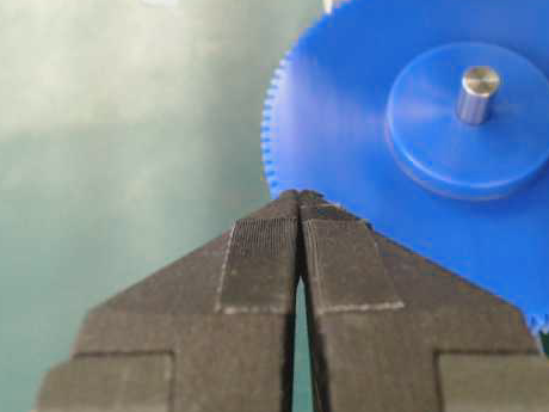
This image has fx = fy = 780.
which is nearer, the surface at (512,160) or the surface at (489,385)
(a) the surface at (489,385)
(b) the surface at (512,160)
=> a
Compare the depth of the surface at (173,128) and the surface at (454,352). Which is farther?
(a) the surface at (454,352)
(b) the surface at (173,128)
=> b
Length of the straight line joining the surface at (483,139) and the surface at (489,385)?
(a) 189 millimeters
(b) 111 millimeters
=> a
Estimate depth: the surface at (227,385).
(a) 82 millimeters
(b) 124 millimeters
(c) 187 millimeters
(d) 54 millimeters
=> a
Depth of the surface at (494,232) from the viewer?
(a) 138 millimeters
(b) 253 millimeters
=> b
Checking: how far is the surface at (173,128) from the surface at (454,352)?
(a) 190 millimeters
(b) 271 millimeters
=> b
For this image, determine the depth of the surface at (483,139).
(a) 257 millimeters
(b) 135 millimeters
=> a
Any idea how far the surface at (494,232) is from the surface at (512,160)?
(a) 11 millimeters
(b) 112 millimeters
(c) 24 millimeters
(d) 52 millimeters
=> c
